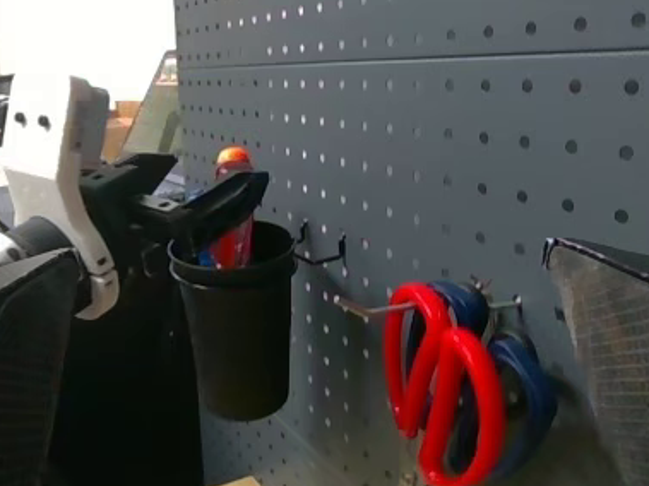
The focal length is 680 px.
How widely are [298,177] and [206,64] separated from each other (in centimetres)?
17.9

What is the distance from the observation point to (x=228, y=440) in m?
0.676

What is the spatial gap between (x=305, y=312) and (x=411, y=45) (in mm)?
220

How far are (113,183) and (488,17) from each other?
18.4cm

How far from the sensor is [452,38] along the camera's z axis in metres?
0.309

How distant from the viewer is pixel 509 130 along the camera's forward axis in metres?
0.291

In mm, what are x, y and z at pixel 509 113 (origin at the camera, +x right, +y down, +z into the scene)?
(77, -54, 289)

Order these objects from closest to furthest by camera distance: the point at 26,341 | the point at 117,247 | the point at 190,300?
the point at 26,341
the point at 117,247
the point at 190,300

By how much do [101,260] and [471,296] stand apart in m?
0.164

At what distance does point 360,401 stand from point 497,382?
0.181 metres

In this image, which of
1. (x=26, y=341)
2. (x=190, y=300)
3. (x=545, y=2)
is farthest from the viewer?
(x=190, y=300)

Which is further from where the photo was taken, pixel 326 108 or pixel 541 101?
pixel 326 108

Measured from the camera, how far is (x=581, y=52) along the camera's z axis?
25.7 centimetres

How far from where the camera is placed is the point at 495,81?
0.292m

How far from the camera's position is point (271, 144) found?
49.1cm

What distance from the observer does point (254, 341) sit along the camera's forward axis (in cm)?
42.1

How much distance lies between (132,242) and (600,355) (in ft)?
0.865

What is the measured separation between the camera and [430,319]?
0.288 m

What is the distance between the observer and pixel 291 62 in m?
0.444

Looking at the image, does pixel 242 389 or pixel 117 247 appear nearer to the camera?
pixel 117 247

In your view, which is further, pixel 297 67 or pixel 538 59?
pixel 297 67

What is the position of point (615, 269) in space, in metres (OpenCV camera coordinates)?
(0.038, 0.003, 0.092)

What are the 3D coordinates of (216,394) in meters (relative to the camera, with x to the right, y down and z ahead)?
(-0.070, 0.098, 0.439)
